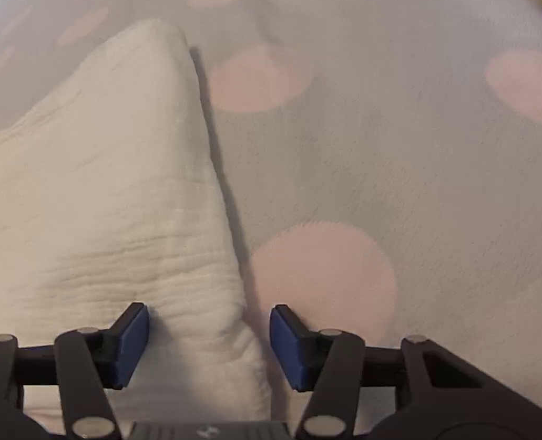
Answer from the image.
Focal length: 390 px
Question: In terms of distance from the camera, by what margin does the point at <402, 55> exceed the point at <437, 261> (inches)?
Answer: 2 inches

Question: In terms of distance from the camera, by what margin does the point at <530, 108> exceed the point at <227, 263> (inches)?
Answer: 1 inch

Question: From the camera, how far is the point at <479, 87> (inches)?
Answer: 7 inches

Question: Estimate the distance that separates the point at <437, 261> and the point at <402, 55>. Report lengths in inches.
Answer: 5 inches

